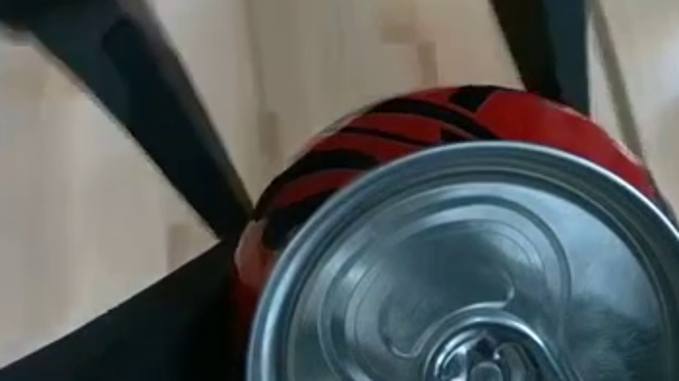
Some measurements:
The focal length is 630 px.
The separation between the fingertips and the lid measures 3.6 cm.
